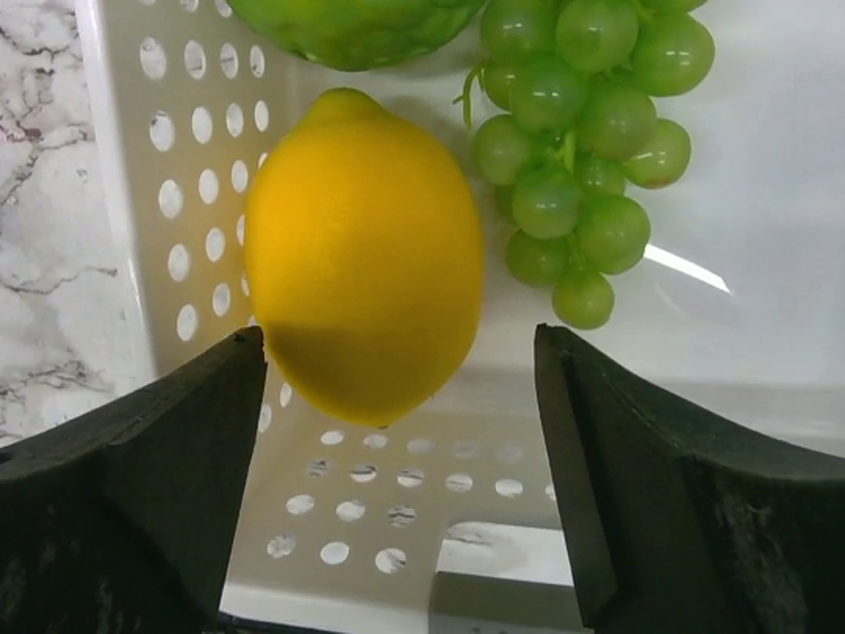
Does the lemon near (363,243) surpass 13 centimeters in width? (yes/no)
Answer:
No
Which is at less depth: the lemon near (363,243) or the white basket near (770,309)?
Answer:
The lemon
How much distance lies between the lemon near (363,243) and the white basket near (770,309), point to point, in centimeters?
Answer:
13.3 centimeters
